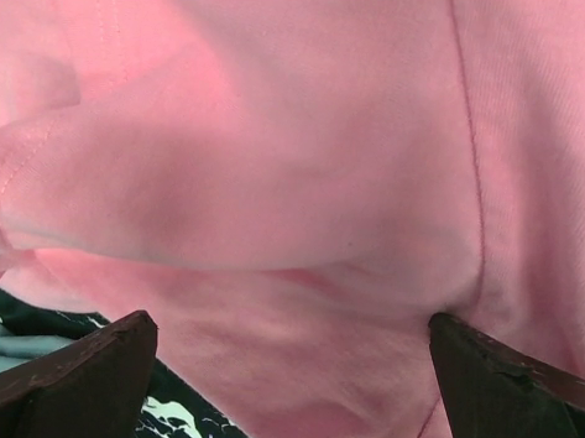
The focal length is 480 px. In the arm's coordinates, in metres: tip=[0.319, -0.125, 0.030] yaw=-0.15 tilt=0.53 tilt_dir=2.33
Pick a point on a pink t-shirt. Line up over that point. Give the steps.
Pink t-shirt: pixel (291, 158)
Where the gripper would land: (303, 313)
Gap right in the picture ≈ -0.006 m
Gap up in the picture ≈ 0.049 m
Picture right, in the arm's axes = (cos(yaw), sin(yaw)) = (cos(-0.15), sin(-0.15)) = (0.989, -0.149)
Picture up, in the arm's axes = (-sin(yaw), cos(yaw)) = (0.149, 0.989)
Move = gap right × picture right + gap up × picture up = -0.006 × (0.989, -0.149) + 0.049 × (0.149, 0.989) = (0.001, 0.049) m
Goal = tip + move = (0.319, -0.125) + (0.001, 0.049) = (0.320, -0.076) m
Distance to move = √(0.001² + 0.049²) = 0.049 m
Lined up before moving (within 0.02 m)? 0.049 ≥ 0.02, so no
